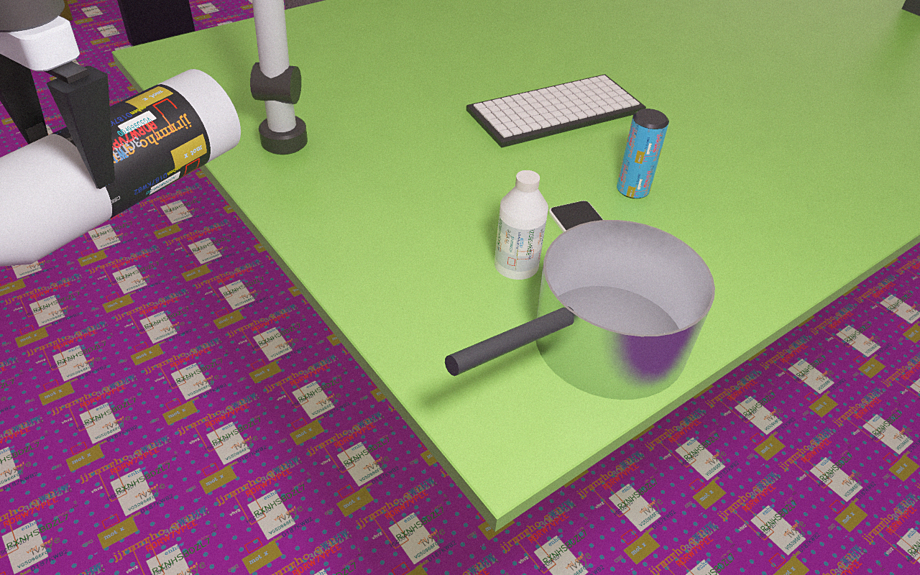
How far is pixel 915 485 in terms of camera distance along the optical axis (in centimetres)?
183.6

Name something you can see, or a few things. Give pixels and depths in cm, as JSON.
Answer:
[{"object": "keyboard", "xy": [553, 110], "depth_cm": 132.3}, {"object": "bottle", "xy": [521, 228], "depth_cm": 96.5}]

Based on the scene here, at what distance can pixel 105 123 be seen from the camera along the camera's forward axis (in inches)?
23.99

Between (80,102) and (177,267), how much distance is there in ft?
5.874

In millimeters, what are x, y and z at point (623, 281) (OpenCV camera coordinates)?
(221, -8, 1009)

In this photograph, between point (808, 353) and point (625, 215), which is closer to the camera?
point (625, 215)

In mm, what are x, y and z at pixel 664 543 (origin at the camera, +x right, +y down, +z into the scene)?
(465, 581, 1696)

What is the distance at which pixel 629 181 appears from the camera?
3.779 ft

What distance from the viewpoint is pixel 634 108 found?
53.01 inches

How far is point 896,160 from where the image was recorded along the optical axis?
1287 millimetres

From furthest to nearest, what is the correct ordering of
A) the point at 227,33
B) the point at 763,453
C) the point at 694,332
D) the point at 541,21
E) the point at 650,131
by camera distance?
the point at 763,453 > the point at 541,21 > the point at 227,33 > the point at 650,131 > the point at 694,332

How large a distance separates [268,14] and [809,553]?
5.211ft

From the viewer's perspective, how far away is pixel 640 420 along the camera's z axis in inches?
34.11

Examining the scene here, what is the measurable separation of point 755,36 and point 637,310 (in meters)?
0.940

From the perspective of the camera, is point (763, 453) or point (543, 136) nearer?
point (543, 136)

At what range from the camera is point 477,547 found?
166.9cm

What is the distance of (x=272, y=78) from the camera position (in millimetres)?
1136

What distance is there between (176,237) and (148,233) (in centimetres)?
9.3
